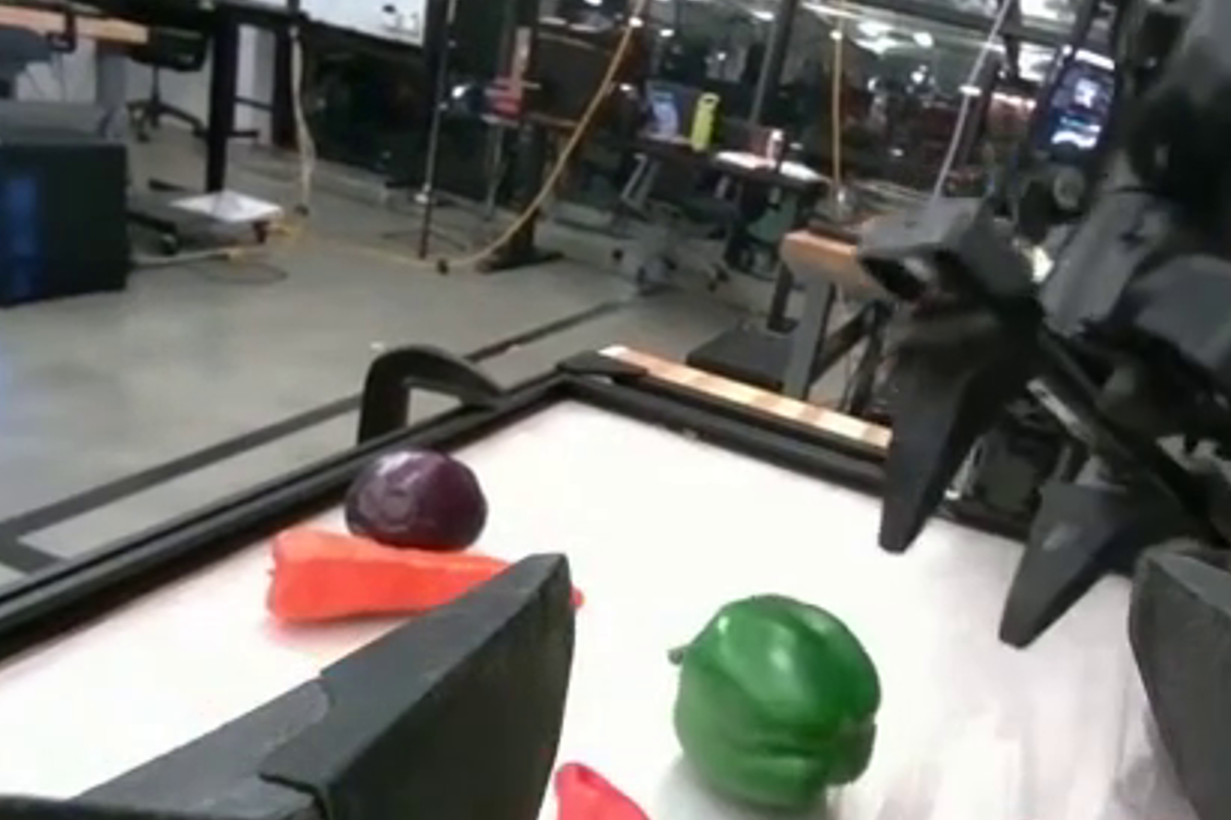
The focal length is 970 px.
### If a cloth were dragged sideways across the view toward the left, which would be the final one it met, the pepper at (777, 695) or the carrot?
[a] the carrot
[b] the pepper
a

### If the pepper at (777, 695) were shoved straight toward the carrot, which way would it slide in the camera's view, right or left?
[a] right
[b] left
b

